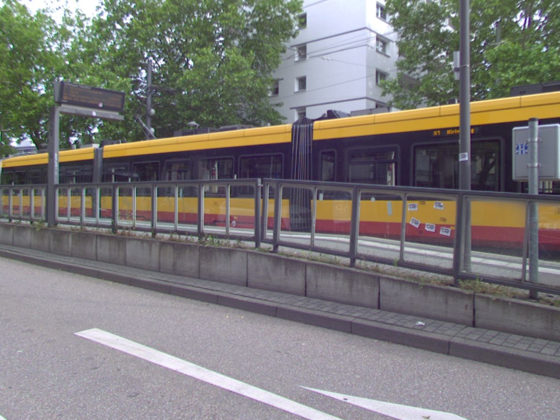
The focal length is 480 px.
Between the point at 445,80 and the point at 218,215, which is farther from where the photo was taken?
the point at 445,80

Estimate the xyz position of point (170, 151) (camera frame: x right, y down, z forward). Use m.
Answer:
(-3.92, -2.06, 17.17)

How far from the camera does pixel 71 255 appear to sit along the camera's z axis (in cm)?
972

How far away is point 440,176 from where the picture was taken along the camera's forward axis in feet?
43.0

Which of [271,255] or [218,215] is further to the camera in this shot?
[218,215]

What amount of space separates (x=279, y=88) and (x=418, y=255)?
3941cm

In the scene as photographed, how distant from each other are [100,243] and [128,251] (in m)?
0.97

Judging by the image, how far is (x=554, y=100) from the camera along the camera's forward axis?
9.37 m

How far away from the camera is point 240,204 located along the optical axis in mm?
14821

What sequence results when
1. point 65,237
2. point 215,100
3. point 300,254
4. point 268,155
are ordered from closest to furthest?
point 300,254 < point 65,237 < point 268,155 < point 215,100

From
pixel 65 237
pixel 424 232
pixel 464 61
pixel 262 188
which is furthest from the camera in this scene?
pixel 424 232

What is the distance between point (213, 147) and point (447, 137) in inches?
303

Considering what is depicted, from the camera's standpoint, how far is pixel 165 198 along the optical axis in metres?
17.3

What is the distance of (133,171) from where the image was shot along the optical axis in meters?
18.9

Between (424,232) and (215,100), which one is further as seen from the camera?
(215,100)

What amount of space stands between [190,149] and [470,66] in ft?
41.6

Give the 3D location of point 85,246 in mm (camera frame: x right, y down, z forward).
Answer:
(-3766, 683, 9337)

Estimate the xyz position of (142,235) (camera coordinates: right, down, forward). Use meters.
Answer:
(-2.54, 0.46, 8.92)

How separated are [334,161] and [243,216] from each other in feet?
10.9

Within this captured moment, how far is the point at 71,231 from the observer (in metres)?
9.85

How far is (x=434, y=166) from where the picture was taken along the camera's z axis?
13125mm

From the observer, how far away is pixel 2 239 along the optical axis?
39.4 ft

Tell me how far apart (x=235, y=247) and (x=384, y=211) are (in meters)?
5.84
